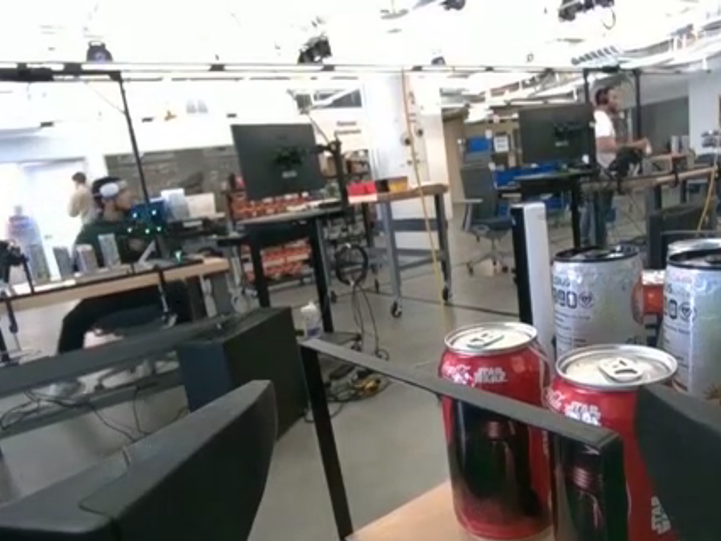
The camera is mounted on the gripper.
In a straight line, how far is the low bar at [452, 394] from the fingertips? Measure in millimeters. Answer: 116 mm
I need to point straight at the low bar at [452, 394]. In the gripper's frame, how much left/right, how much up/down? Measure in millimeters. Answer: right by 8 mm, down by 53 mm
